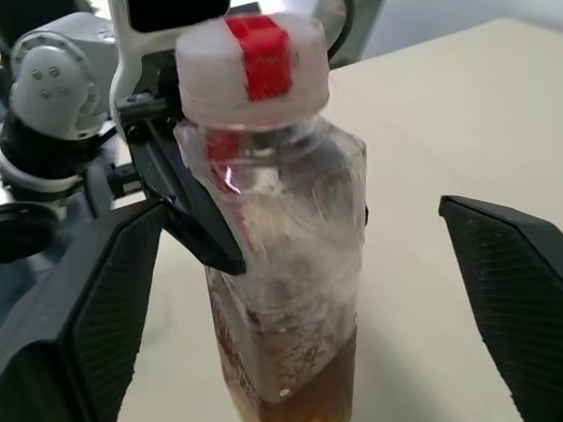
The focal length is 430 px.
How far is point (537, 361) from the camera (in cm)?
6.8
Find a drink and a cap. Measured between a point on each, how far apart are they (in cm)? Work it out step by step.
Drink: pixel (294, 398), depth: about 16.2 cm
Cap: pixel (254, 61), depth: about 9.2 cm
Gap across the image: about 11.2 cm
Depth gap = 16.2 - 9.2 = 7.0 cm
Straight-line distance = sqrt(gap across the image^2 + depth gap^2) = sqrt(11.2^2 + 7.0^2) = 13.2 cm
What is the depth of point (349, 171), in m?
0.121
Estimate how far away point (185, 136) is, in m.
0.120
